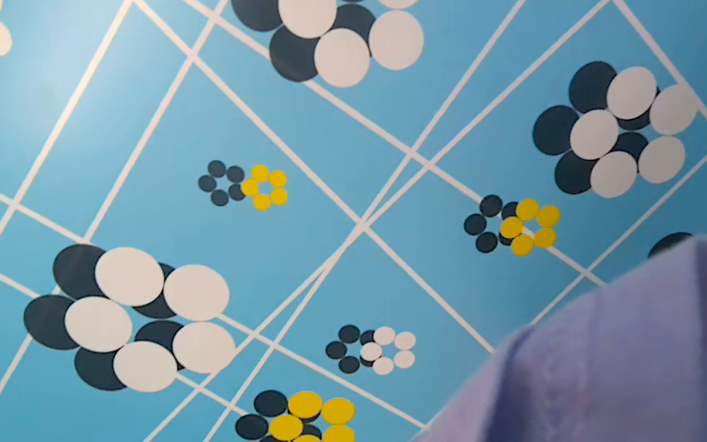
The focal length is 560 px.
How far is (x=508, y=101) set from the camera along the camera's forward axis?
43.9cm

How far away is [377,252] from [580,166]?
0.622 ft

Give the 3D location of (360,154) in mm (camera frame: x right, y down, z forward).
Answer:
(10, -52, 458)

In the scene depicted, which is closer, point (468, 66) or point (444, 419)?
point (444, 419)

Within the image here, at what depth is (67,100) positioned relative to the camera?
43.7 cm

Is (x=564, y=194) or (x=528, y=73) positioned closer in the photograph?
(x=528, y=73)

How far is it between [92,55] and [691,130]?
0.480 meters

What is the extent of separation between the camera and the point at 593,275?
0.514m

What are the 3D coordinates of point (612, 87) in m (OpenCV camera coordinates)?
(0.213, -0.102, 0.434)

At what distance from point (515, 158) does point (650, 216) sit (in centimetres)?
14.3

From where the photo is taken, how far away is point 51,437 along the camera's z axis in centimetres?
57.6

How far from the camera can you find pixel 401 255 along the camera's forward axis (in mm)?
501

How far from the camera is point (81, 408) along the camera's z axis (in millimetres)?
563

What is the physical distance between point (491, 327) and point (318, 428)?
0.670 ft

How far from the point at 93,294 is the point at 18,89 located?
6.76 inches

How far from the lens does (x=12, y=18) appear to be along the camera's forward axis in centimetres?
41.1

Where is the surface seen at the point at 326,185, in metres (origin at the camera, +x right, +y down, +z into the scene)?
(-0.019, -0.029, 0.469)

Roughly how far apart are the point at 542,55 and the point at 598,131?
0.271 feet

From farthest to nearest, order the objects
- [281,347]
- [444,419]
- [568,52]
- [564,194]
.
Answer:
[281,347] > [564,194] > [568,52] > [444,419]

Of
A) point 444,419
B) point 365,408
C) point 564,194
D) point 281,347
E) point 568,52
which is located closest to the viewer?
point 444,419

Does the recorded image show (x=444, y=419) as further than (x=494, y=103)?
No

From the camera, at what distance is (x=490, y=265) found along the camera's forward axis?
0.507 meters

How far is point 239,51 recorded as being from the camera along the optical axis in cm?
42.1
